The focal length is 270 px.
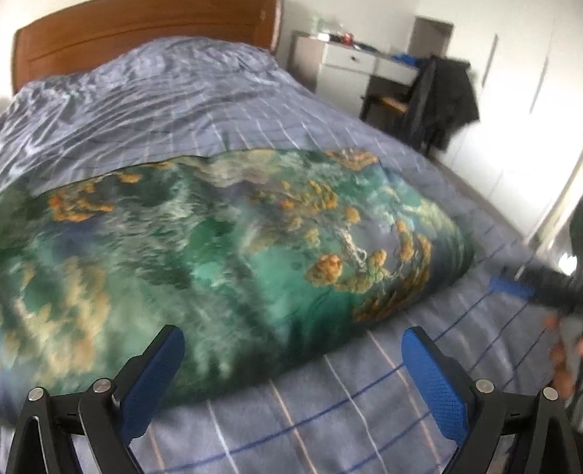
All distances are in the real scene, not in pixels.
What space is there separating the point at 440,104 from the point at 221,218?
1.971 metres

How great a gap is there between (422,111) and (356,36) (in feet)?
3.027

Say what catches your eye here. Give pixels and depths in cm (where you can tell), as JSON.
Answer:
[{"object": "wooden headboard", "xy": [141, 19]}, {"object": "white desk", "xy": [351, 63], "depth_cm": 147.7}, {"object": "dark jacket", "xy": [447, 98], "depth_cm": 152.4}, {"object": "blue-grey striped cover", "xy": [338, 444], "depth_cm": 14.1}]

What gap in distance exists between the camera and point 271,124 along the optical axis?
0.590 metres

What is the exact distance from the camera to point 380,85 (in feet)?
6.152

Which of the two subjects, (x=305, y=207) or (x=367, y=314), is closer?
(x=367, y=314)

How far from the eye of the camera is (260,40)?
143.6 centimetres

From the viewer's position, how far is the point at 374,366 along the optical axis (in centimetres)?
18.9

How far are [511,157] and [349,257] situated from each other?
2.198 m

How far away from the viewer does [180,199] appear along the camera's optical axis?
0.226 metres

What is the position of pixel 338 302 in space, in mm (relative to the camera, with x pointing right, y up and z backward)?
(31, -43, -174)

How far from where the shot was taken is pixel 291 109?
720 millimetres

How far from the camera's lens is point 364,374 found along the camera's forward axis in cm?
18.3

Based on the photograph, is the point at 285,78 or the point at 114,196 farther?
the point at 285,78

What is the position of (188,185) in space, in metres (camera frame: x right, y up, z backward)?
(-0.097, 0.049, -0.241)

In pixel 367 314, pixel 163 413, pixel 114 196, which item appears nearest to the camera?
pixel 163 413

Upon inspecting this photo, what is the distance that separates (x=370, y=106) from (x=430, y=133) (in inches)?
22.96

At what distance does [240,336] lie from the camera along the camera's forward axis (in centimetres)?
14.8
